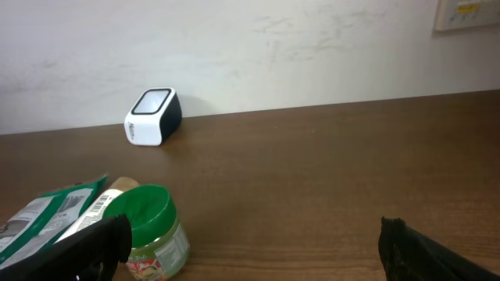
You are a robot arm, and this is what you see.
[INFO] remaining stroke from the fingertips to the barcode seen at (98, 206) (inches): 7
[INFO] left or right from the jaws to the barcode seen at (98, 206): left
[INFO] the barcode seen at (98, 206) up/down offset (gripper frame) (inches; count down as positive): 5
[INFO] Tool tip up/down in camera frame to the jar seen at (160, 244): down
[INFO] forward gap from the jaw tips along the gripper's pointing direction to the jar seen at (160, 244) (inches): 4
